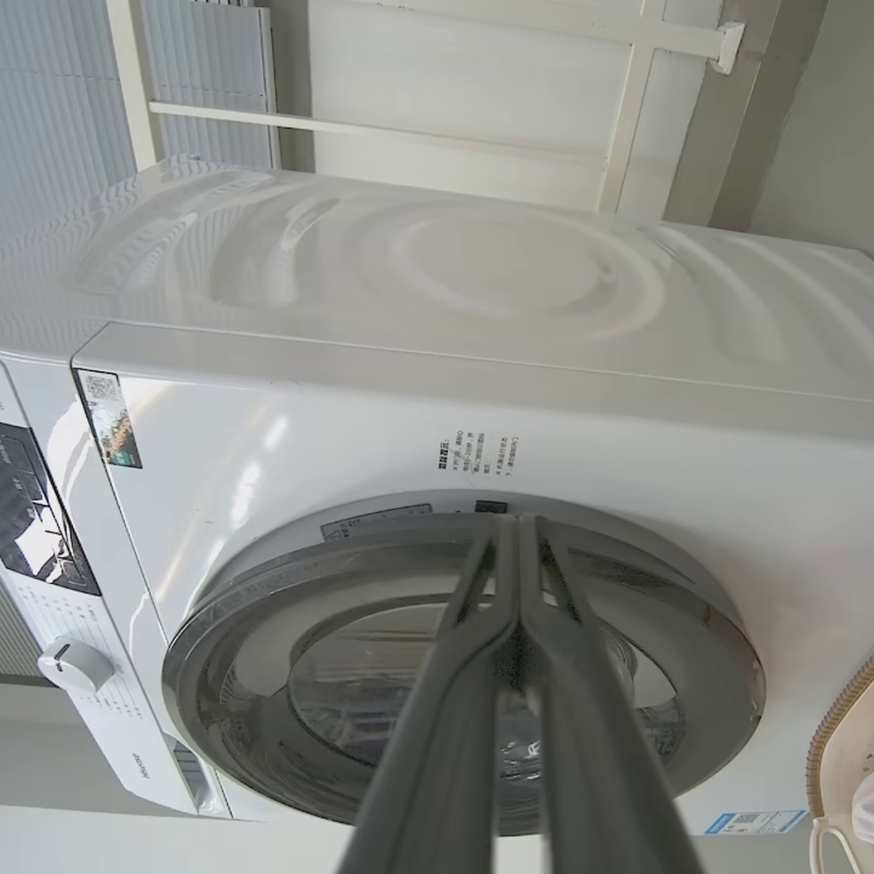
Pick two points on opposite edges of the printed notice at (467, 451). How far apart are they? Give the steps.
Physical size ~ 4.9 cm
Edges: (439, 449), (516, 457)
Size in the image = sqrt((516 - 439)**2 + (457 - 449)**2) = 77 px
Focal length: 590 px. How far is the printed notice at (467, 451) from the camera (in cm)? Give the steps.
Distance = focal length * physical size / size in the image = 590 * 4.9 / 77 = 37.5 cm
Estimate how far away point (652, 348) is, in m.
0.457
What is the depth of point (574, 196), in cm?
123.8
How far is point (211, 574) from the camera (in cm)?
43.4
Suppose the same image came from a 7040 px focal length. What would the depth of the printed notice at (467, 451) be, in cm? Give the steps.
Distance = focal length * physical size / size in the image = 7040 * 4.9 / 77 = 448.0 cm
